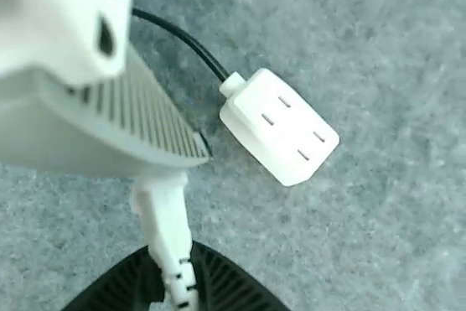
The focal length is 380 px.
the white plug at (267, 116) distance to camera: 164 millimeters
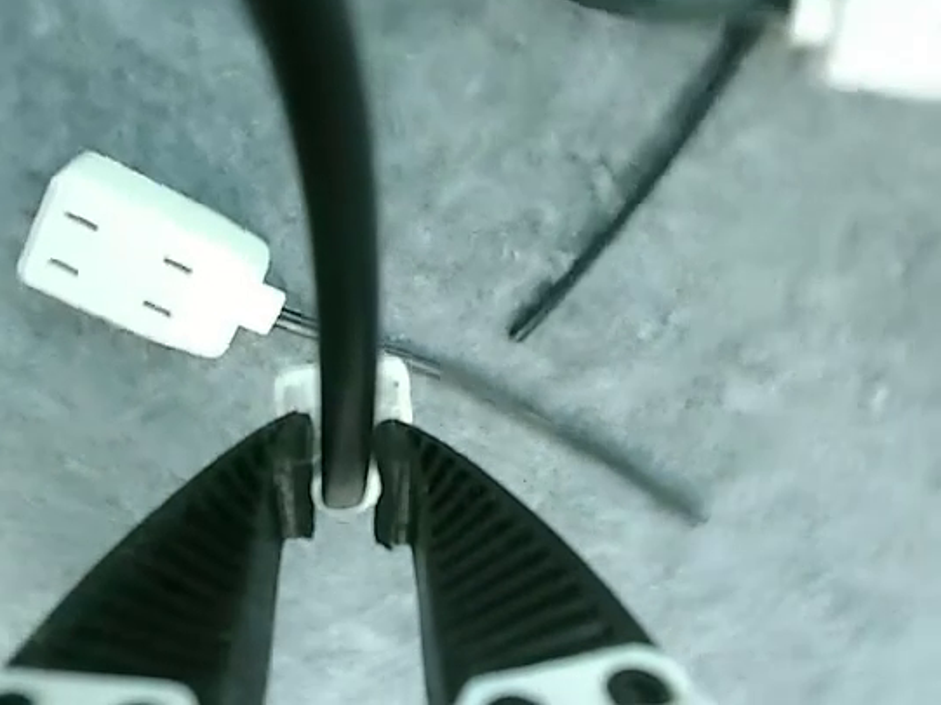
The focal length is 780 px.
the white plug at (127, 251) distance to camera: 169 millimeters
